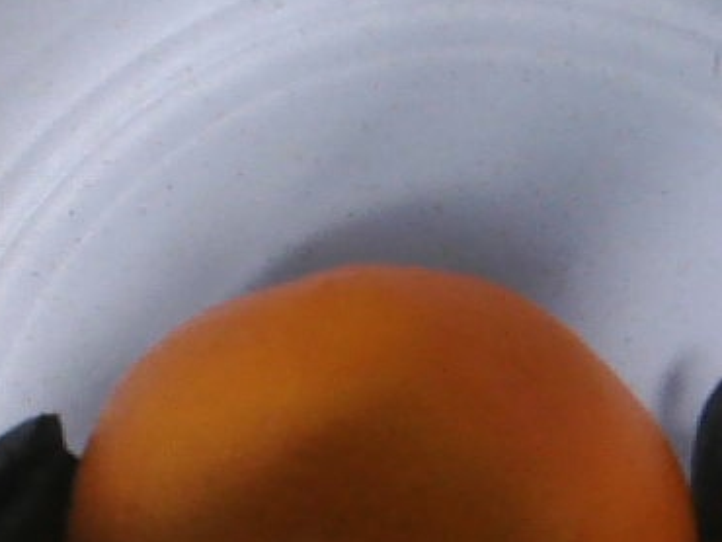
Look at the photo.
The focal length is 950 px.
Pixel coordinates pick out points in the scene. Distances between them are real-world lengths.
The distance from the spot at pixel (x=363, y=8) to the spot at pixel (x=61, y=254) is 6.4 centimeters.
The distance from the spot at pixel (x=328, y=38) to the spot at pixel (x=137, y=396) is 8.1 centimeters.
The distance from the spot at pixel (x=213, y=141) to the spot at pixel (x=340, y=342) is 7.8 centimeters.
